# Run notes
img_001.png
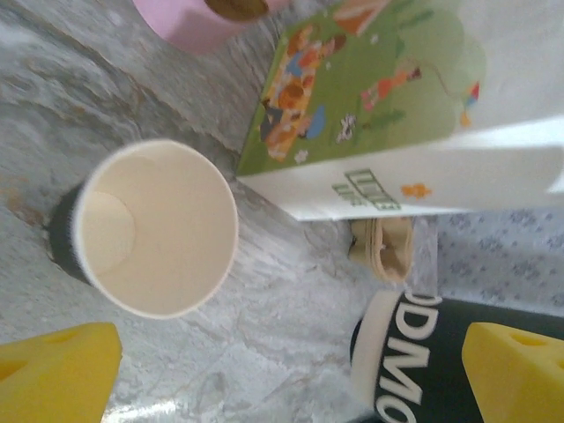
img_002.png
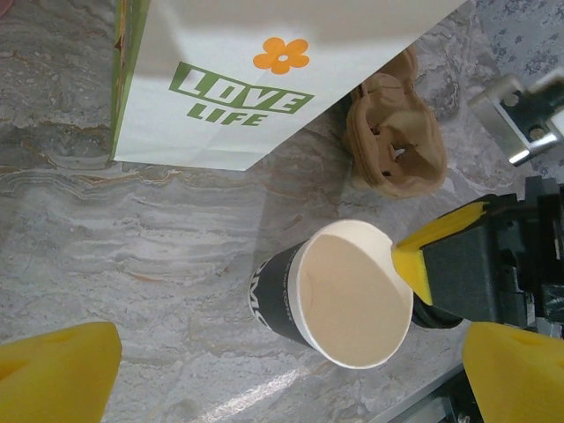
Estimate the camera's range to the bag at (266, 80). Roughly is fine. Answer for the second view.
17 centimetres
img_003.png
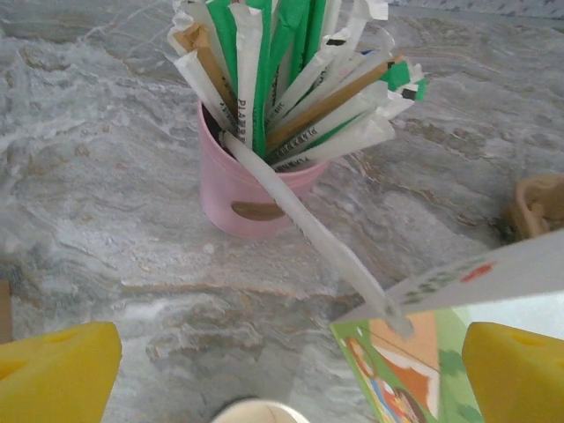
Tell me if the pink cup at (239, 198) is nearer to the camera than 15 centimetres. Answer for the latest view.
no
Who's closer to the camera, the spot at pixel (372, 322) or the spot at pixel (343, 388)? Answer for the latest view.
the spot at pixel (372, 322)
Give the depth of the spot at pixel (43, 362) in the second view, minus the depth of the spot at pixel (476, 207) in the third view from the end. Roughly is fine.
-22 centimetres
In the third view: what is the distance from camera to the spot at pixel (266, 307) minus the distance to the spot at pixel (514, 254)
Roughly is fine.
13 centimetres
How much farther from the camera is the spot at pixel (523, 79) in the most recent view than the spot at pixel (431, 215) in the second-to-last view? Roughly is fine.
12 centimetres
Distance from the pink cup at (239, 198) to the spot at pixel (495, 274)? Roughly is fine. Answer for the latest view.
18 centimetres
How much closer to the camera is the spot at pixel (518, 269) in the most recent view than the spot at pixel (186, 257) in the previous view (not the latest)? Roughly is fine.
9 centimetres
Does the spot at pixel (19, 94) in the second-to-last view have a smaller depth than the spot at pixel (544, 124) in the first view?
no
